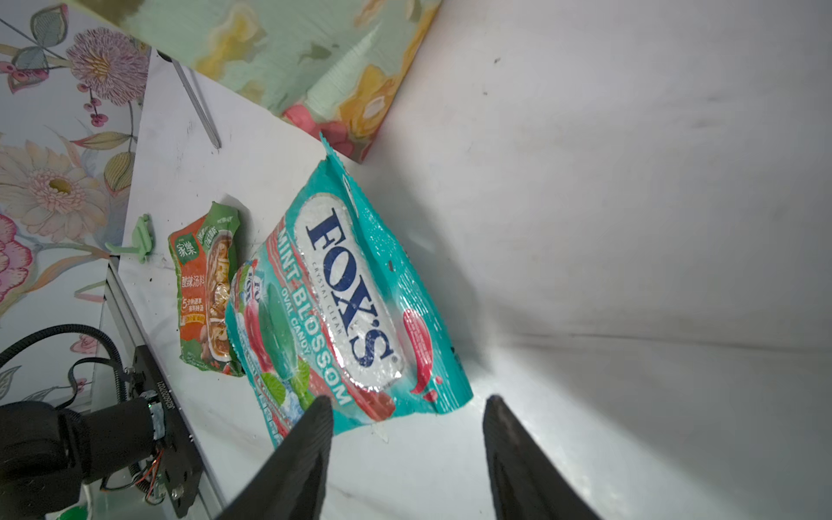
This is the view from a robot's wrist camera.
- When the small green square located at (186, 248) is dragged toward the photo's centre, which side of it trails, right or left?
- Left
- Suppose the camera faces due south. Is the teal packet located at (336, 327) on the west or east side of the small green square located at (186, 248)?
- West
- Someone says the small green square located at (186, 248) is nearer to the camera than the teal packet located at (336, 327). Are they right?
- No
- If a horizontal line swept up the image from its bottom edge, which would it touch first, the teal packet located at (336, 327) or the small green square located at (186, 248)?
- The teal packet
